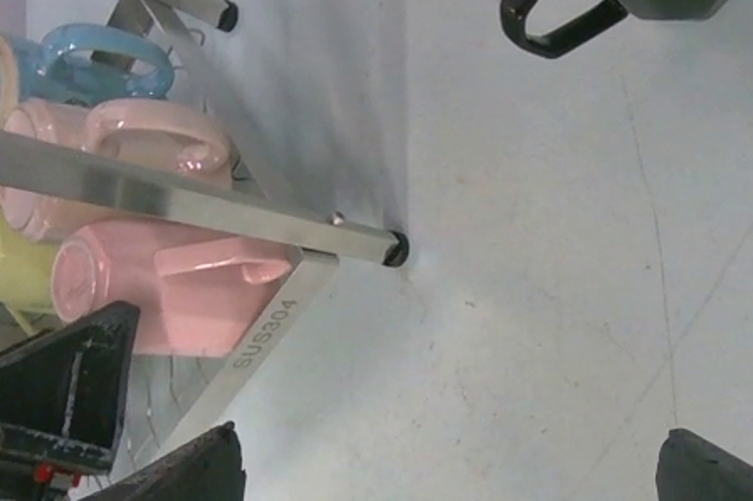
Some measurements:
Input: If someone viewed this photo upside down, would the light blue cup look higher than the pink mug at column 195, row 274 to them?
Output: no
Input: Which border of the image, right or left, is nearer to the light blue cup?
Output: left
Input: Which of the pink mug or the light blue cup could be slid right, as the camera sees it, without getting any closer to the other?
Output: the pink mug
Input: Would the pink mug have a bigger row number than the light blue cup in an image array where row 0 is the top?
Output: yes
